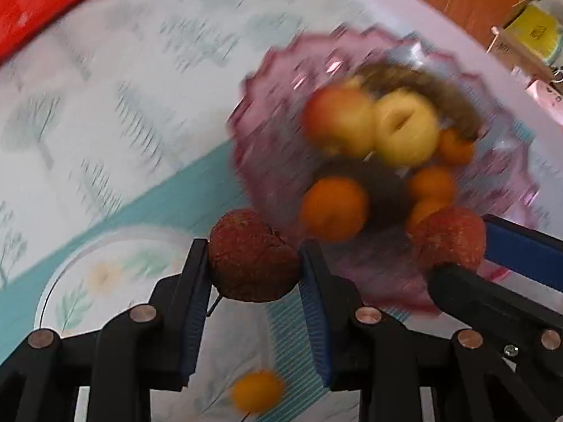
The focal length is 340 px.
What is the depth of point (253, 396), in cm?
19.1
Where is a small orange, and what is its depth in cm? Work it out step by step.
Location: (336, 202)
Opposite edges: (301, 209), (369, 209)
Apparent size = 369 - 301 = 68 px
Physical size: about 4.7 cm
Depth = focal length * physical size / apparent size = 340 * 4.7 / 68 = 23.5 cm
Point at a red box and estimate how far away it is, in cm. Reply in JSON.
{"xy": [1, 0], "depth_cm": 34.6}
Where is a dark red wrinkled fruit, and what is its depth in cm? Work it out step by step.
Location: (253, 264)
Opposite edges: (219, 291), (276, 232)
Apparent size = sqrt((276 - 219)^2 + (291 - 232)^2) = 82 px
Physical size: about 2.7 cm
Depth = focal length * physical size / apparent size = 340 * 2.7 / 82 = 11.2 cm
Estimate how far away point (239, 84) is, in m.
0.365
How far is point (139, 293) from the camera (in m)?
0.252
